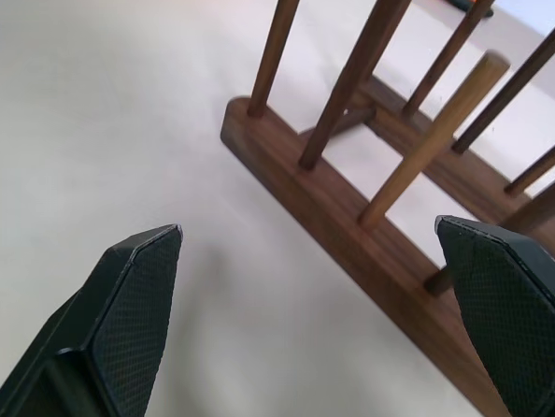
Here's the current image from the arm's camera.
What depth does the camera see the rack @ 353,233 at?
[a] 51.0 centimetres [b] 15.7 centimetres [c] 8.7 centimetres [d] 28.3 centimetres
b
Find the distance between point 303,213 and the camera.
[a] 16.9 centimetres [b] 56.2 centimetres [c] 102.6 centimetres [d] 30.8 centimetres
a
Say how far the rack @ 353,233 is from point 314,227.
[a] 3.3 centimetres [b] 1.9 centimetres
b
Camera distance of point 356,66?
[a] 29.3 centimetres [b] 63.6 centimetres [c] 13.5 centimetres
c
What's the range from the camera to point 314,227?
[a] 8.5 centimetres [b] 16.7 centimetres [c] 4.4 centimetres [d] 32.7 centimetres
b
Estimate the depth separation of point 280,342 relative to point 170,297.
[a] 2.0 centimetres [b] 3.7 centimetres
b
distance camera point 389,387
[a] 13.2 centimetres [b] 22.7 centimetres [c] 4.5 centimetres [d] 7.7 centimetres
a
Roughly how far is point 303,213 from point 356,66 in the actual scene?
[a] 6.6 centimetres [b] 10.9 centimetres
a
